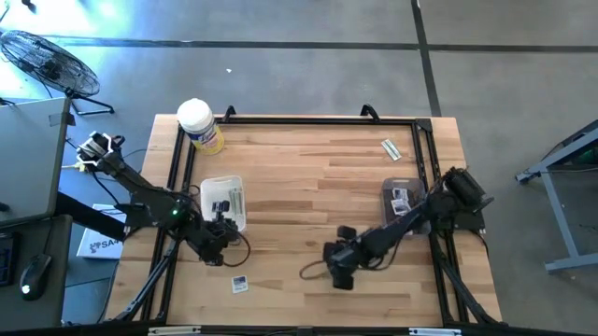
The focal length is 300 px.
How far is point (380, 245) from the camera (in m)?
0.732
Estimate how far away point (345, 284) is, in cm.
85.5
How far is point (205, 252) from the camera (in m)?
0.694
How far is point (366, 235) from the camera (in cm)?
75.3
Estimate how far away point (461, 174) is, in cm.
68.3
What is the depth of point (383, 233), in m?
0.730
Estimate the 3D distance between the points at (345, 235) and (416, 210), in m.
0.289
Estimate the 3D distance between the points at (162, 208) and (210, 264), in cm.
22.2
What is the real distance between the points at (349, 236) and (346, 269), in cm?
17.6
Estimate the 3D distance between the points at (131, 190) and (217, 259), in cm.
28.4
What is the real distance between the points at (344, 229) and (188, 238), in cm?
45.8
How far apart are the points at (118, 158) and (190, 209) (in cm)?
19.7
